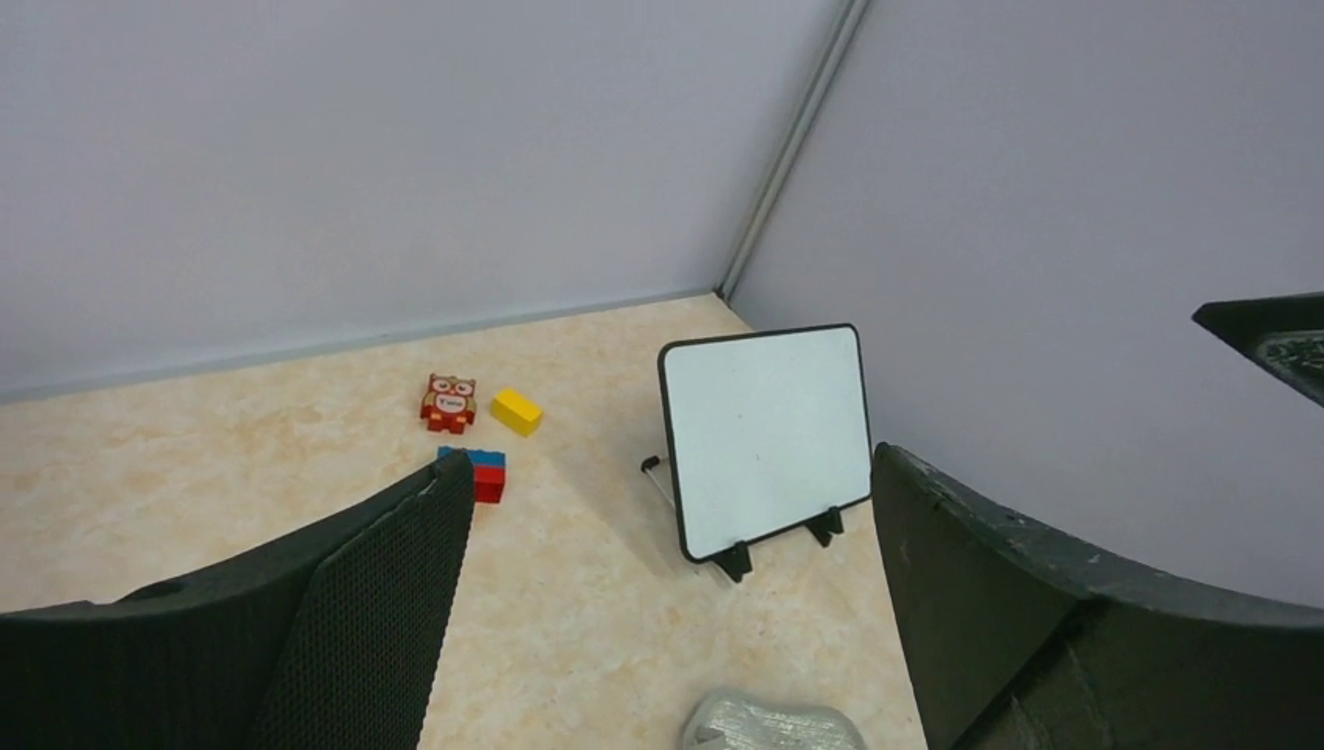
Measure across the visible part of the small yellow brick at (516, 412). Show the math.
Actual size ≈ 5.4 cm
Edges: (495, 398), (537, 426)
Size in the image = √((537 - 495)² + (426 - 398)²) = 50 px
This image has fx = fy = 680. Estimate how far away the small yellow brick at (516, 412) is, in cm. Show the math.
Depth = focal length · actual size / size in the image = 680 · 5.4 / 50 = 73.4 cm
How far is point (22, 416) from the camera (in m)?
0.554
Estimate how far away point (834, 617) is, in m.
0.682
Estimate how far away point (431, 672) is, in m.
0.121
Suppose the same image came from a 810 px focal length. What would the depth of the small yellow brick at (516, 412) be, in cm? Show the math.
Depth = focal length · actual size / size in the image = 810 · 5.4 / 50 = 87.5 cm
